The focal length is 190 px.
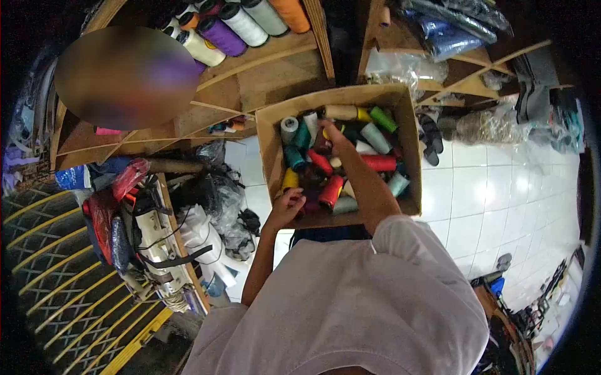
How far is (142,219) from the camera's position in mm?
713

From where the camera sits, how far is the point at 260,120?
516 mm

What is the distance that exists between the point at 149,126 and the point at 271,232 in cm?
80.1

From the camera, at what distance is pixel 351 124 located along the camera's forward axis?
1.903 ft

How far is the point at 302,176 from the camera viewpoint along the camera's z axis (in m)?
0.680

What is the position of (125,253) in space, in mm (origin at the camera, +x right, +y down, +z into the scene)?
(-869, 288, 644)

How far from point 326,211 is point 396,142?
1.027 feet

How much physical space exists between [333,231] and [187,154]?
44.76 inches

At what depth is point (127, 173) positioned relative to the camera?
2.209 ft

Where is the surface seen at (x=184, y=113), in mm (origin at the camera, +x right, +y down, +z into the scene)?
(-501, -366, 683)

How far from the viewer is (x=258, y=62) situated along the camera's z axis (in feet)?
0.943

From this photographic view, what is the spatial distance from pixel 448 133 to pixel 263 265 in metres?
1.260

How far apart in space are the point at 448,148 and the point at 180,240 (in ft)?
5.936

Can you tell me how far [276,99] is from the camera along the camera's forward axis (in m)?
0.629

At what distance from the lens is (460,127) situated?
748mm

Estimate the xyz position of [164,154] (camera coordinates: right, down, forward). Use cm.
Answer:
(-88.5, -28.1, 103.5)

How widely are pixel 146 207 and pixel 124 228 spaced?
172 mm

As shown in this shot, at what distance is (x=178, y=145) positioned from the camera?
106.5 centimetres
